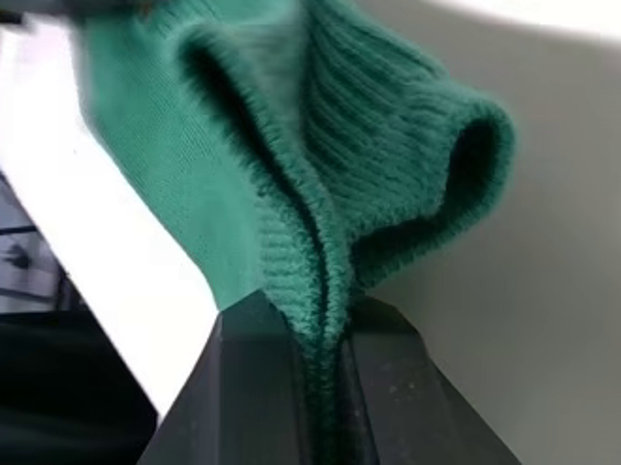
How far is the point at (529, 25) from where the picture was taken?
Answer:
Depth: 0.135 metres.
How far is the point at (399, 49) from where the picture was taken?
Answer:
Depth: 0.115 metres.
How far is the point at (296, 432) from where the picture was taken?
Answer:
Depth: 0.064 metres.
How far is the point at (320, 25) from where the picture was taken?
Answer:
Depth: 0.127 metres.
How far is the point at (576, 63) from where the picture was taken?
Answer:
Depth: 0.128 metres.
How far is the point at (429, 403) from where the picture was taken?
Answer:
Depth: 0.069 metres.
